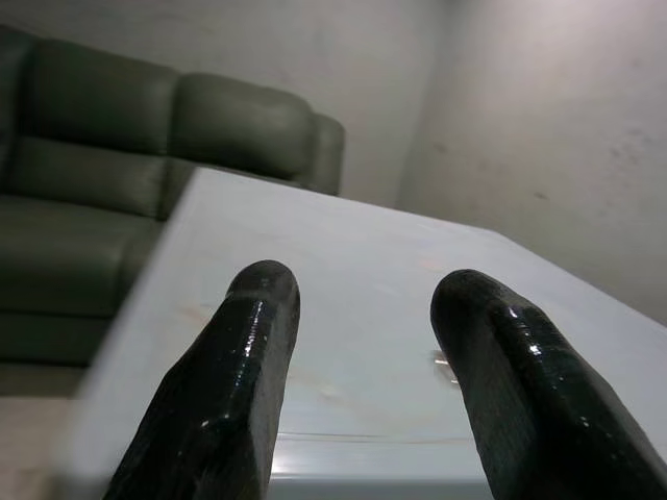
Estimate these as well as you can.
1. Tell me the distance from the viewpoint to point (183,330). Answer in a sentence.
From the look of it, point (183,330) is 33.7 cm from the camera.
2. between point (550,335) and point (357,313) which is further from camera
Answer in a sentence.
Between point (550,335) and point (357,313), the object deeper in the scene is point (357,313).
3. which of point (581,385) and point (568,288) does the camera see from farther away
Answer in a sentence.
As for point (581,385) and point (568,288), the farther away is point (568,288).
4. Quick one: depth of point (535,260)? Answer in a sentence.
From the viewpoint of this photo, point (535,260) is 91.8 cm away.
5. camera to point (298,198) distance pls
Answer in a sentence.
From the look of it, point (298,198) is 87.0 cm from the camera.
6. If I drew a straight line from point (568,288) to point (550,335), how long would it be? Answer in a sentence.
From point (568,288) to point (550,335) it is 84.1 cm.
